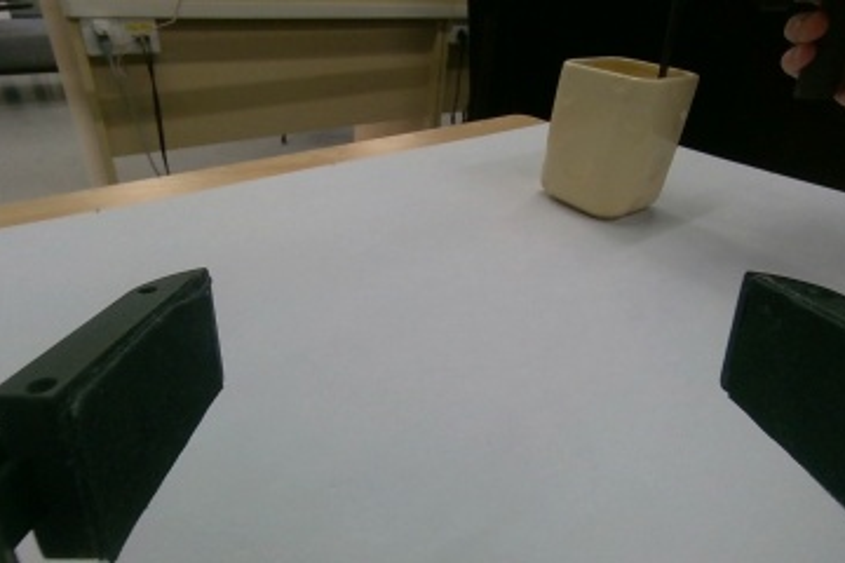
Q1. In this image, is the cup narrower than 18 cm?
A1. Yes.

Q2. Please estimate how far the cup located at (620, 106) lies from the brush handle located at (820, 76).
A2. 13.3 cm.

Q3. Estimate how far from the lens the brush handle is.
A3. 34.8 cm.

